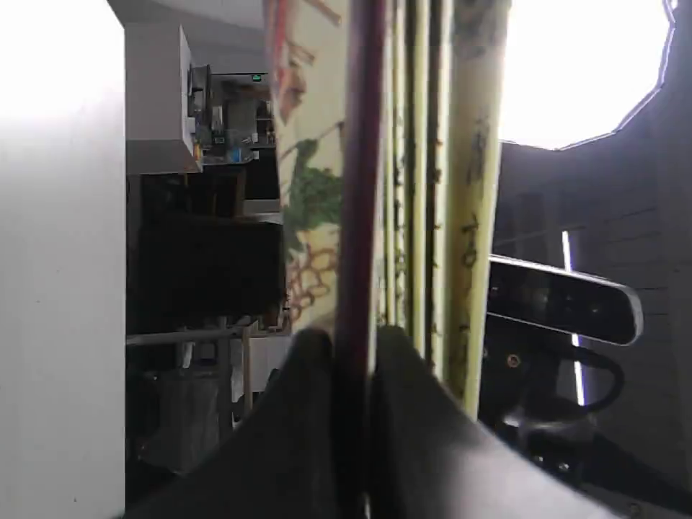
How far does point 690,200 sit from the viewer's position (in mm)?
3728

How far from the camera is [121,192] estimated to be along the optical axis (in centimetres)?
58.9

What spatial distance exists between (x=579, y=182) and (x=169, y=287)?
3.07 m

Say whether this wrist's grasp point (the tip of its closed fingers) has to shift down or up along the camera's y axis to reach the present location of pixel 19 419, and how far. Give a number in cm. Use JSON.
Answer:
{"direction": "down", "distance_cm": 6.3}

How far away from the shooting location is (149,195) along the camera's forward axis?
3.54m

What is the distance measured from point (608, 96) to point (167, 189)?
2.33 m

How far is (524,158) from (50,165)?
5112 mm

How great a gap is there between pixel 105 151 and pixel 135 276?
3139 millimetres

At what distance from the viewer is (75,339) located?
45.2 centimetres

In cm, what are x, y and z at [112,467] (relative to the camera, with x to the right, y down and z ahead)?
(-19.1, 16.9, 54.3)

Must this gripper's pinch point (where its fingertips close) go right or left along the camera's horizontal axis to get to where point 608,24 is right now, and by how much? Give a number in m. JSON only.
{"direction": "right", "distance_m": 1.001}

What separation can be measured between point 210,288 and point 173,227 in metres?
0.39

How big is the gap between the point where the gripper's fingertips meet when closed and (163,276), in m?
3.57

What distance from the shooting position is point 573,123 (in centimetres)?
256.3

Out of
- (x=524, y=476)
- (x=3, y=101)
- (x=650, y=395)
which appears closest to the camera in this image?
(x=524, y=476)

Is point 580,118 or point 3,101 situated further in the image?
point 580,118

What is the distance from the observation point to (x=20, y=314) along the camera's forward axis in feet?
1.17

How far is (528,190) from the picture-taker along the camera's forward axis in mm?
5257

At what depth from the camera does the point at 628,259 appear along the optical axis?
4581 mm

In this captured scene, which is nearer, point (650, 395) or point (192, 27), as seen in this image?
point (192, 27)

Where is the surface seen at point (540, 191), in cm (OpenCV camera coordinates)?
(154.2, -54.3, 516.5)

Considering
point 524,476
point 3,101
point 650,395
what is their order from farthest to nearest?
point 650,395, point 3,101, point 524,476

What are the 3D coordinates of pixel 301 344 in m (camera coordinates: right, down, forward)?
(-0.007, 0.014, 0.110)

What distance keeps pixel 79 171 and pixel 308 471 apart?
44.5 centimetres

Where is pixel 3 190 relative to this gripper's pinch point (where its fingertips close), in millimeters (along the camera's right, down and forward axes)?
(-179, -58, 215)

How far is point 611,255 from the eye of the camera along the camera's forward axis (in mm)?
4722
